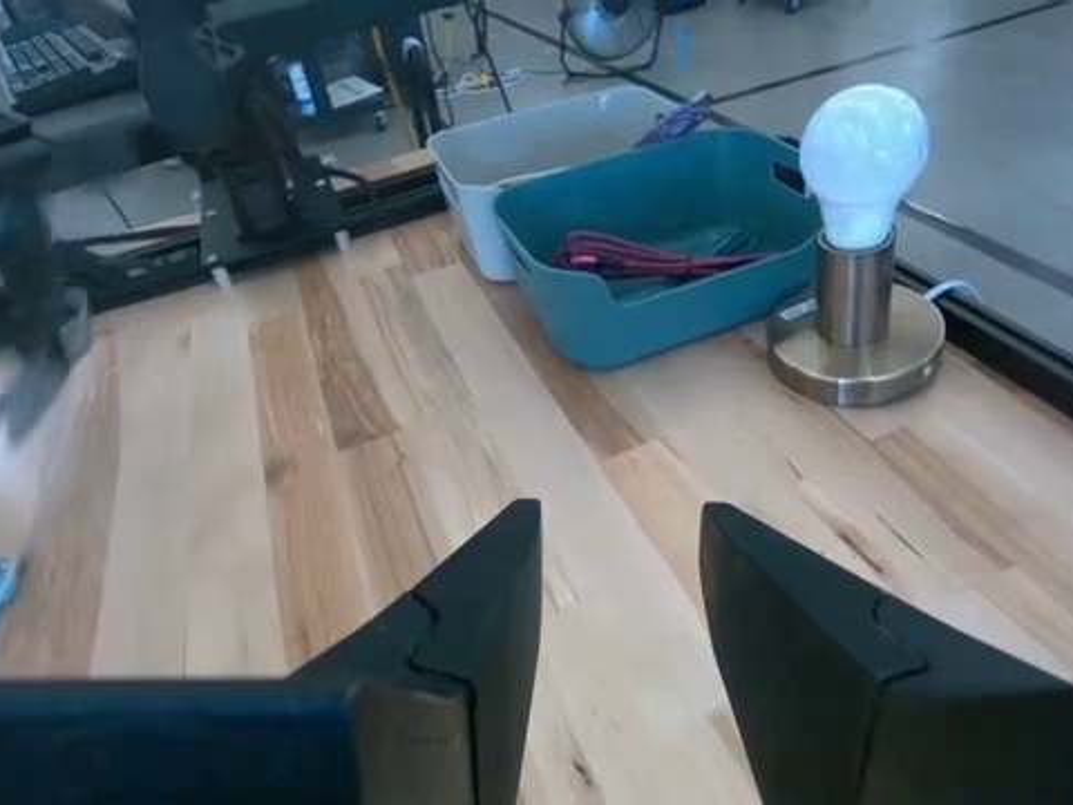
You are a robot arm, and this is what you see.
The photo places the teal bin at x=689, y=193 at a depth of 21.2 inches.
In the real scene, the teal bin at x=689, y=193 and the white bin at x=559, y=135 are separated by 5.9 inches, point to point.
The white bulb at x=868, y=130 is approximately 2.2 inches in width.
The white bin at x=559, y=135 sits 24.7 inches from the camera.
